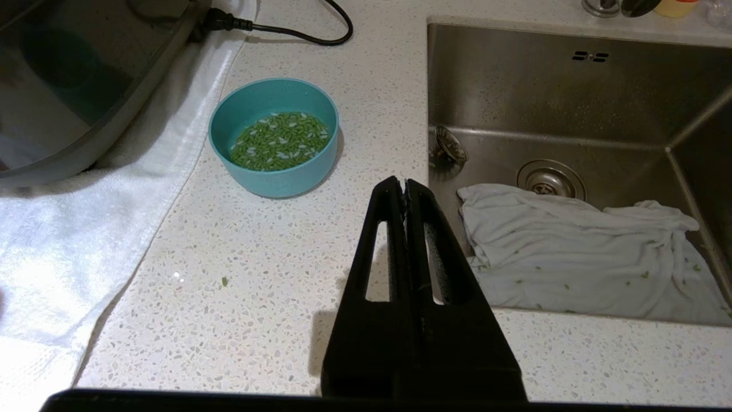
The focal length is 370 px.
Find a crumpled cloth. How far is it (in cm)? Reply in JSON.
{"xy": [584, 251], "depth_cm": 55.7}
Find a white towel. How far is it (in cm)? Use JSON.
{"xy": [86, 228], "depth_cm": 32.2}
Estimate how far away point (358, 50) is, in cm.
44.7
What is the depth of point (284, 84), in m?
0.348
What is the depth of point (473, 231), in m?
0.569
